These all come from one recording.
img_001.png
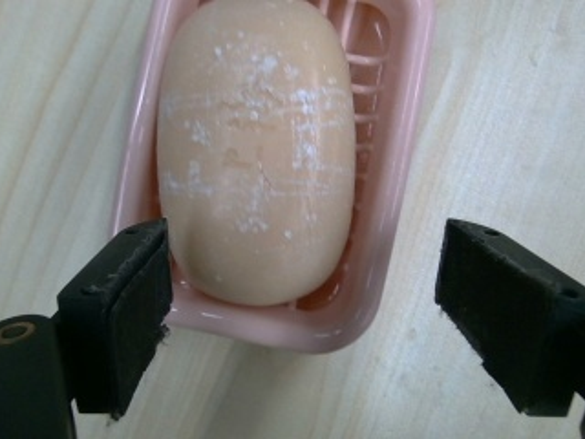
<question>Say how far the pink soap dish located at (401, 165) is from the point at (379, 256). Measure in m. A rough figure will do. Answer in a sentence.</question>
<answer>The actual distance between the pink soap dish located at (401, 165) and the point at (379, 256) is close to 0.03 metres.</answer>
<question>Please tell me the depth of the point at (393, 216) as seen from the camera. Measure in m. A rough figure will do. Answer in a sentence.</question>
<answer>The point at (393, 216) has a depth from the camera of 0.12 metres.</answer>
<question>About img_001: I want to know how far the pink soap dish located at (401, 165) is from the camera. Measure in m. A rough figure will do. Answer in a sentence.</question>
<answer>The pink soap dish located at (401, 165) sits 0.12 metres from the camera.</answer>
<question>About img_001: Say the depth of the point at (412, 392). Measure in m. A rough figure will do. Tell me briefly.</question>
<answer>The point at (412, 392) sits 0.15 metres from the camera.</answer>
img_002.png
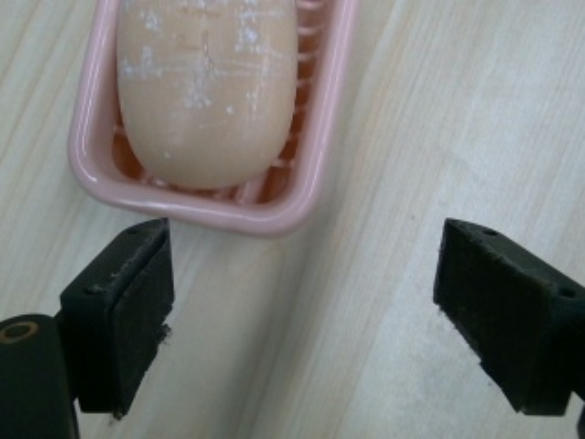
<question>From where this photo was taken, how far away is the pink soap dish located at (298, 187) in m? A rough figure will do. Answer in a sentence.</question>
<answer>The picture puts the pink soap dish located at (298, 187) at a depth of 0.12 metres.</answer>
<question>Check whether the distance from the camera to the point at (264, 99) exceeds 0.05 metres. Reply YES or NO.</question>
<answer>YES</answer>
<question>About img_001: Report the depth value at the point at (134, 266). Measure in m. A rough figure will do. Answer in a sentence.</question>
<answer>Looking through the camera, the point at (134, 266) is about 0.07 metres away.</answer>
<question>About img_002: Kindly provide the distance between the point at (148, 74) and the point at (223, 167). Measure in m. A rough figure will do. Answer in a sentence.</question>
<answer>In the real scene, the point at (148, 74) and the point at (223, 167) are separated by 0.03 metres, point to point.</answer>
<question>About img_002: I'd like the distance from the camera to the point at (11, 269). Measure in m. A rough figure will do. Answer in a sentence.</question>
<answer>In camera coordinates, the point at (11, 269) has a depth of 0.16 metres.</answer>
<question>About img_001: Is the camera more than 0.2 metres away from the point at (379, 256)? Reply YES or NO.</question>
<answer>NO</answer>
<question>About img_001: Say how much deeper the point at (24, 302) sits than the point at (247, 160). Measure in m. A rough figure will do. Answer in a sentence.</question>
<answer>Seen from the camera, the point at (24, 302) lies further off than the point at (247, 160) by about 0.05 metres.</answer>
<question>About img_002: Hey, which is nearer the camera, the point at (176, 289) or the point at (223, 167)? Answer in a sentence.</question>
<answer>Looking at the point at (176, 289) and the point at (223, 167), the camera sits closer to the point at (223, 167).</answer>
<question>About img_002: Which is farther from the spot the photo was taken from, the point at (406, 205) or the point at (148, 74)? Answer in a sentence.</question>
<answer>Of the pair the point at (406, 205) and the point at (148, 74), the one farther out is the point at (406, 205).</answer>
